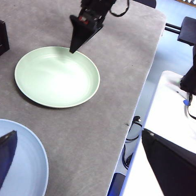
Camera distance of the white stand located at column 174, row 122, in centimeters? around 43.4 centimeters
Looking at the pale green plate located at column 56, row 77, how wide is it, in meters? around 0.204 meters
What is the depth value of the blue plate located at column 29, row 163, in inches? around 12.7 inches
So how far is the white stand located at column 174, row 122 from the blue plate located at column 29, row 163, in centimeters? around 33.2 centimeters
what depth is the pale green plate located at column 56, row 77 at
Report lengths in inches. around 18.1 inches
